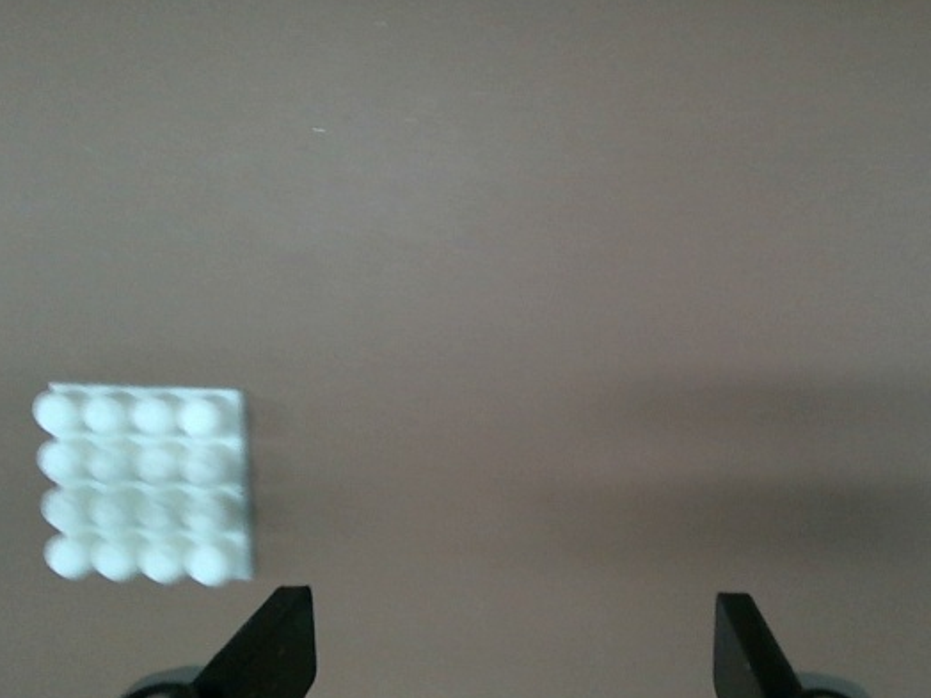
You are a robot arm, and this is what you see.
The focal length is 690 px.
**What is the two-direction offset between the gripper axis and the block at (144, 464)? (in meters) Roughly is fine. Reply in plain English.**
The alignment correction needed for the block at (144, 464) in the gripper's own frame is 0.25 m to the left and 0.04 m down.

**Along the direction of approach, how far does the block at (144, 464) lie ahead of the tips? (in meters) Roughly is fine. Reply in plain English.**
The gripper's remaining advance to be level with the block at (144, 464) is 0.27 m.

